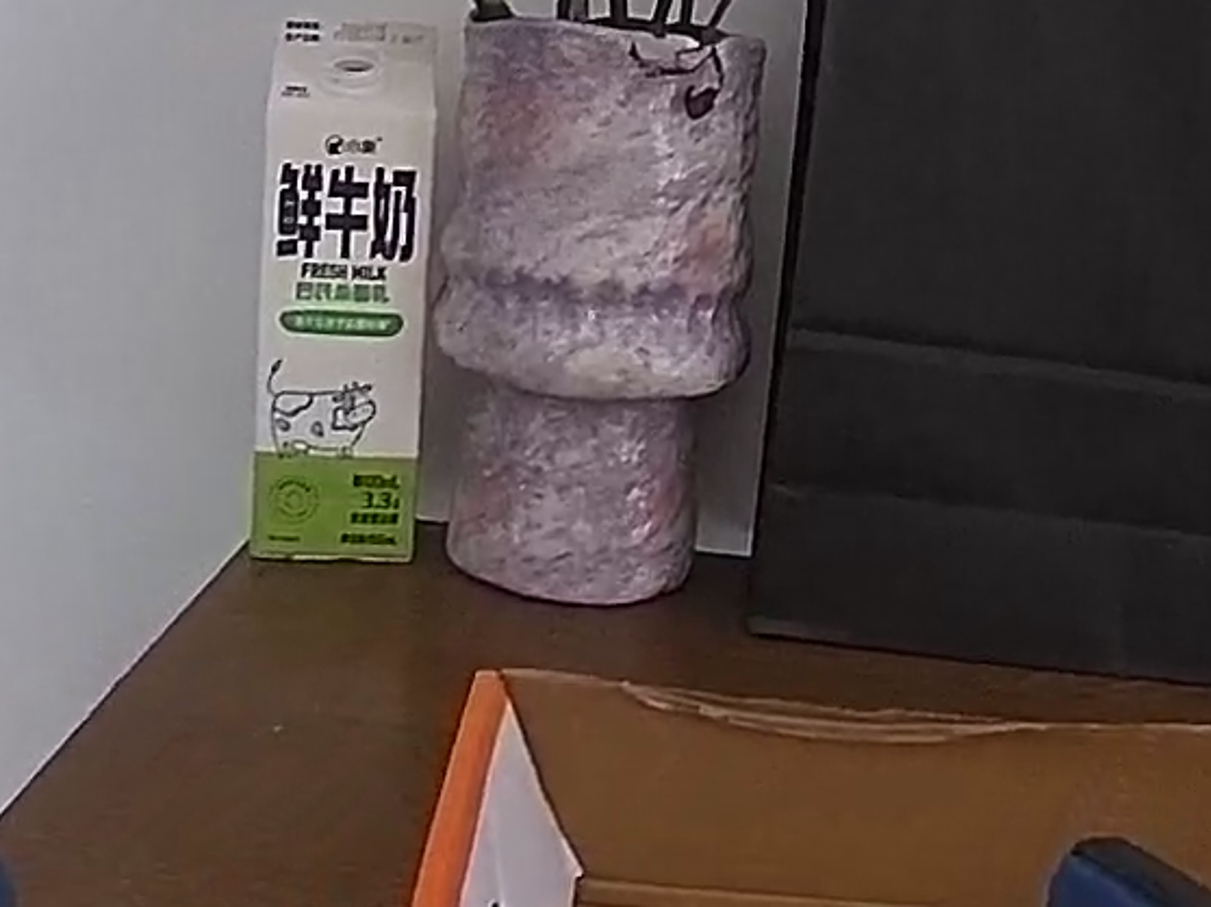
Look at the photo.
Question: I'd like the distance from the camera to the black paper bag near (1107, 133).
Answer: 61.0 cm

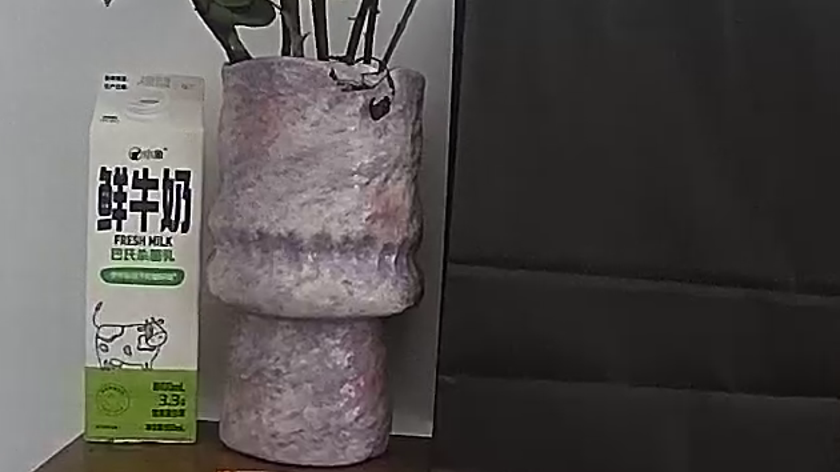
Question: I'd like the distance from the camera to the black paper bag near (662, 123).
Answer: 55.3 cm

